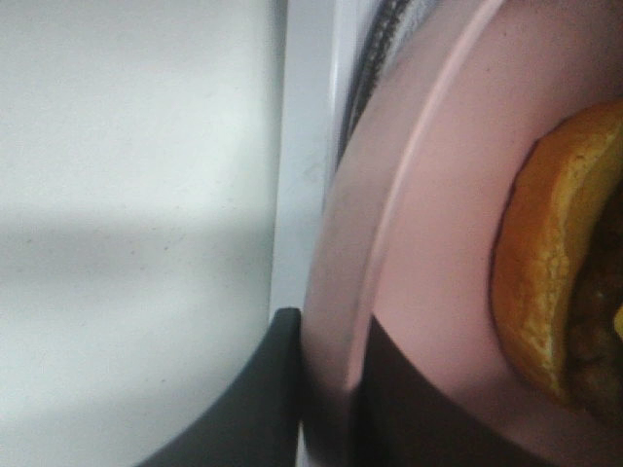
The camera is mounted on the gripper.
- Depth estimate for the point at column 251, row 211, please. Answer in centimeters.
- Around 16.8 centimeters.
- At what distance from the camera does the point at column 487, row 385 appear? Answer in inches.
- Maybe 6.4 inches.
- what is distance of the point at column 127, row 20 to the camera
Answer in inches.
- Roughly 5.5 inches from the viewpoint.
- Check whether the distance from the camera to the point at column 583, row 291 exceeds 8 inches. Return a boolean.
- false
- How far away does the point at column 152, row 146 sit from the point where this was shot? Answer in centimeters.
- Maybe 14.6 centimeters.
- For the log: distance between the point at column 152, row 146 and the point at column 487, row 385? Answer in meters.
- They're about 0.131 meters apart.
